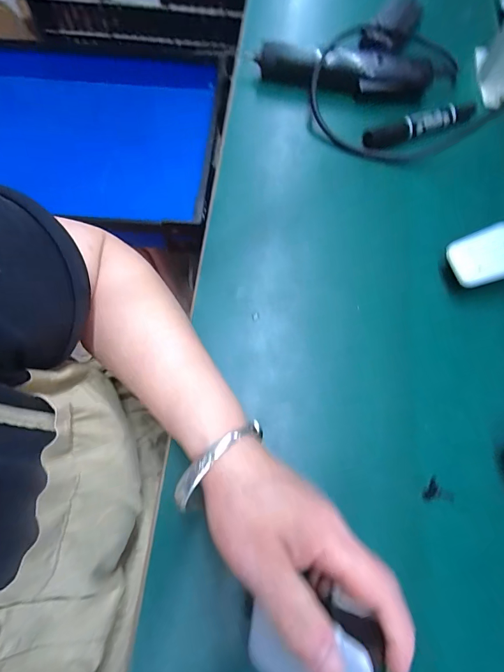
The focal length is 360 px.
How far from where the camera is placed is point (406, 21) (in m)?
0.453

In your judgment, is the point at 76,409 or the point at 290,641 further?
the point at 76,409

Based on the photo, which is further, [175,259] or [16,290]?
[175,259]

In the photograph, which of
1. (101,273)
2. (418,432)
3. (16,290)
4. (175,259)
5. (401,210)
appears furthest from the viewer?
(175,259)

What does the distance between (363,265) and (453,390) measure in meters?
0.144

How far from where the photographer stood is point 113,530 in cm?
21.5

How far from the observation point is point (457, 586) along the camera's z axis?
0.864 ft

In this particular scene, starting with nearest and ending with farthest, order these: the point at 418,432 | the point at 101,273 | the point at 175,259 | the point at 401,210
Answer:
the point at 101,273, the point at 418,432, the point at 401,210, the point at 175,259

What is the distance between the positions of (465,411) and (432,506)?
8.5 centimetres

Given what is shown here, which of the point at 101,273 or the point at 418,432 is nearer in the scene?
the point at 101,273

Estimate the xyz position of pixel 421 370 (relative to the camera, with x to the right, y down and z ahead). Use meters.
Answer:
(0.152, 0.031, 0.326)

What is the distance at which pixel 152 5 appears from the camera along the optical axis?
2.300 feet

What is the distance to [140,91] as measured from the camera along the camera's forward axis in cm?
82.8

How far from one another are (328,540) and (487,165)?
0.415 metres

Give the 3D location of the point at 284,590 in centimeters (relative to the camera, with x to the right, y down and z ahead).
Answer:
(1.5, 11.8, 16.9)

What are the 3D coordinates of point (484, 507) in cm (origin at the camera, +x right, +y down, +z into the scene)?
(18.2, 13.4, 28.3)

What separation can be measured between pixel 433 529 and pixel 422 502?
0.064 feet

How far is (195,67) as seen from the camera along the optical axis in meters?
0.772

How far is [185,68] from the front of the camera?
0.772 meters

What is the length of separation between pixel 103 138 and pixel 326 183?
77.6 cm

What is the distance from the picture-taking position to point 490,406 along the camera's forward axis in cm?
31.1

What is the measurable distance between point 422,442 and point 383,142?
320mm

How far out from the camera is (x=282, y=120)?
0.429m
